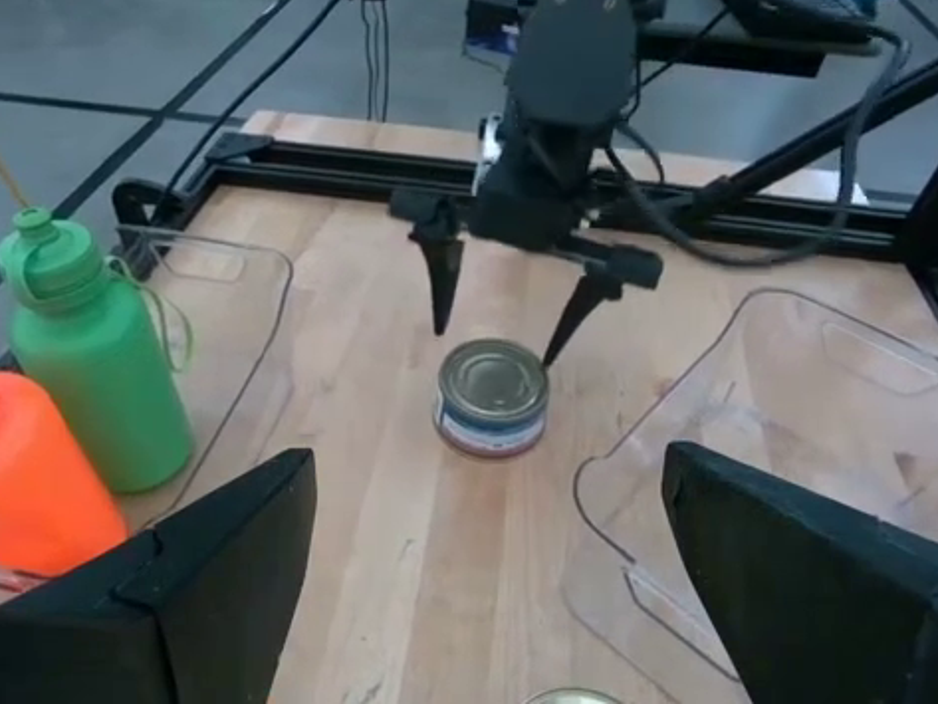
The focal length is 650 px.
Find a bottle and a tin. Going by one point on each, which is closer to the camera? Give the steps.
Bottle: pixel (86, 344), depth ≈ 33.7 cm
Tin: pixel (494, 383), depth ≈ 45.2 cm
Compare the depths: 33.7 < 45.2
Answer: bottle
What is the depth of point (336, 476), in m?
0.444
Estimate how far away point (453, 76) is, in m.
2.792
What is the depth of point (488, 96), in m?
2.675
